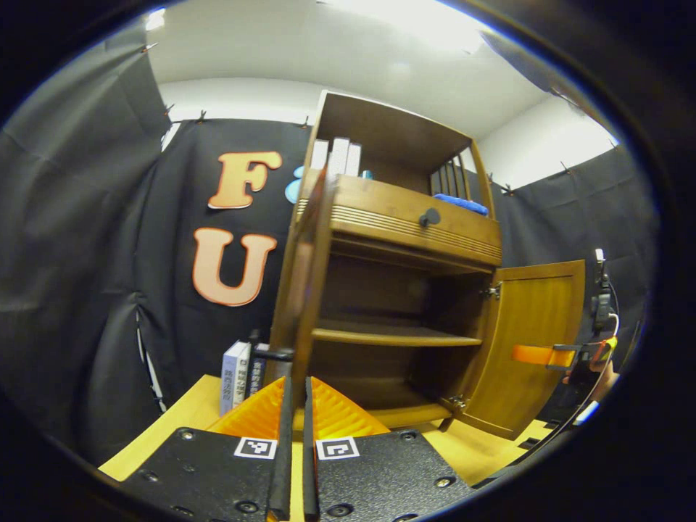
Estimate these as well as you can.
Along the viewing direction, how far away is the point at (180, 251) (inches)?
29.1 in

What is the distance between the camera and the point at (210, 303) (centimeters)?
75.1 cm

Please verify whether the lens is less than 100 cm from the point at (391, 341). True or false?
true

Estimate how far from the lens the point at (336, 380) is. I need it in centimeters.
77.4 cm

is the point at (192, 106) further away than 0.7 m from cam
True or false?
true

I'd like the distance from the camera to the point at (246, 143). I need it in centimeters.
85.6 cm

